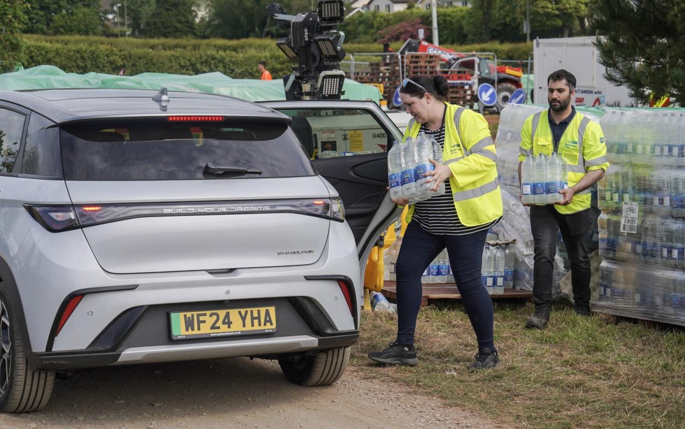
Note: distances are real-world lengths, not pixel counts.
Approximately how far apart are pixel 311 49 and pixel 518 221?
16.4ft

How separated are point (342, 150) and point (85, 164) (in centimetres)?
283

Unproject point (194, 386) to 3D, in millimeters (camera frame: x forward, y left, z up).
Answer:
(5160, 839, -978)

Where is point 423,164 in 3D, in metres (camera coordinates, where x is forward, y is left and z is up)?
(5.30, -0.48, 0.29)

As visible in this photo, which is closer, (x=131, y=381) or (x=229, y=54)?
(x=131, y=381)

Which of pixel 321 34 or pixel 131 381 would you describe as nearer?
pixel 131 381

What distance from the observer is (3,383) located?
4.59m

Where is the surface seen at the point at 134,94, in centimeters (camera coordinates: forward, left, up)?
(516, 118, 68)

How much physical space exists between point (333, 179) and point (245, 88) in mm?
14676

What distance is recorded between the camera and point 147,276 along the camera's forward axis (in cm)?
416

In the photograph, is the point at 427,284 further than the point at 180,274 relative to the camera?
Yes

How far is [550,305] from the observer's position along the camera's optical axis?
6.96 m

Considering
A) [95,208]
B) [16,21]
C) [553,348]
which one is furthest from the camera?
[16,21]

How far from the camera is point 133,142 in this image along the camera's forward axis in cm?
443

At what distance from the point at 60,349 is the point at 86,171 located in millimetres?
828

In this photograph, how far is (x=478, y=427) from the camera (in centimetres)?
462

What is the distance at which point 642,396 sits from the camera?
515 centimetres

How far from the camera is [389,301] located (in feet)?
25.2

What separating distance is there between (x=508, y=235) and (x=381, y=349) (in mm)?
2144

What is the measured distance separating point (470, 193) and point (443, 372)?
1138mm

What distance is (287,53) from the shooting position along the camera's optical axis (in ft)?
41.7

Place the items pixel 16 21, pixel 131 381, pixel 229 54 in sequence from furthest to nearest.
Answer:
1. pixel 229 54
2. pixel 16 21
3. pixel 131 381

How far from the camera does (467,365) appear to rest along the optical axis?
5793mm
